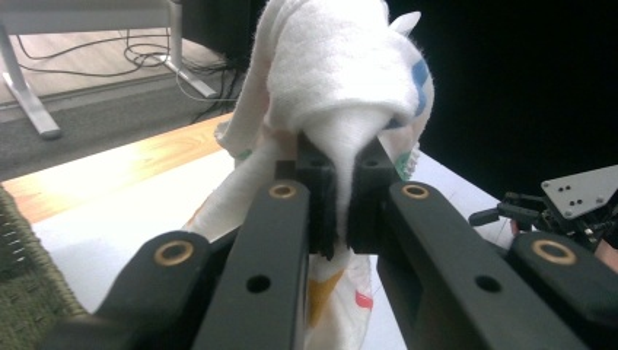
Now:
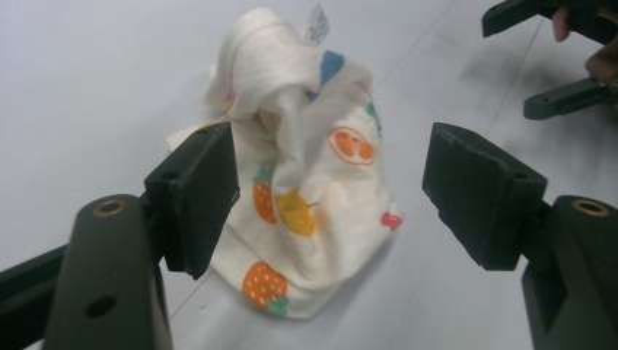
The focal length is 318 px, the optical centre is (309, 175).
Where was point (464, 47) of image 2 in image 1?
hidden
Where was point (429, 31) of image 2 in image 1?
hidden
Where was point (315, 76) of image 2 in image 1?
moved
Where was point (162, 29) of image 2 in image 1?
hidden
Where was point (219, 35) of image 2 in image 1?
hidden
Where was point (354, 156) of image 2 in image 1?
hidden
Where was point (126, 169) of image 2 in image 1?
hidden
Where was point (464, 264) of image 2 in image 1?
out of view
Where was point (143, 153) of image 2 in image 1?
hidden
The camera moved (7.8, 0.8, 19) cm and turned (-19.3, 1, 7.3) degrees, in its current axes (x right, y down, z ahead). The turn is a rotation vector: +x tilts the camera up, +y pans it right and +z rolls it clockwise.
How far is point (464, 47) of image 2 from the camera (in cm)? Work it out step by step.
Match in image 1: hidden, so can't triangulate
Depth by eye: about 30.6 cm
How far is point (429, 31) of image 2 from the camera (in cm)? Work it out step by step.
Match in image 1: hidden, so can't triangulate
Depth by eye: about 30.8 cm
